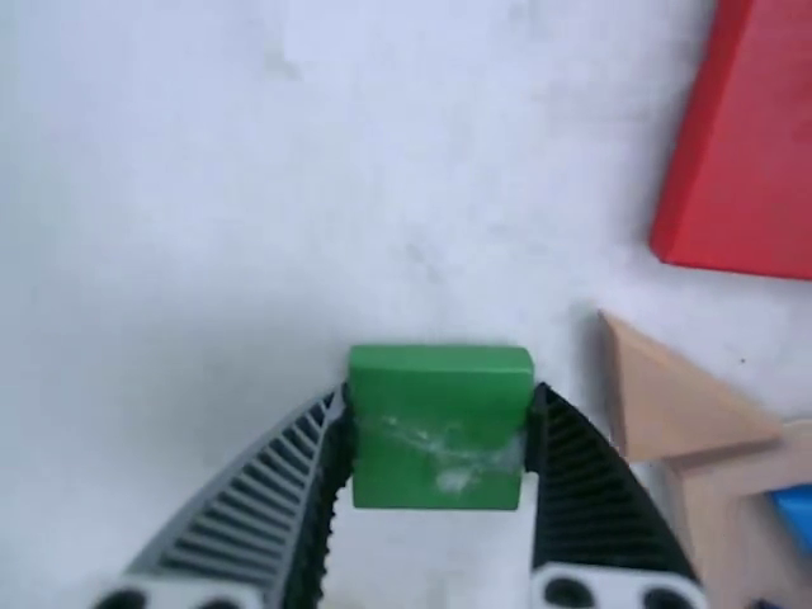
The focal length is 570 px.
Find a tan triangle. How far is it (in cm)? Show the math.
Pixel: (660, 400)
Edge pixels: (637, 461), (695, 365)
Span in the image = √((695 - 637)² + (461 - 365)²) = 112 px
Real span ≈ 2.2 cm
Depth = focal length × real span / span in the image = 570 × 2.2 / 112 = 11.2 cm
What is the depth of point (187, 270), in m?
0.110
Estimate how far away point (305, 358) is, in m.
0.117
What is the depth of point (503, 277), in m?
0.109
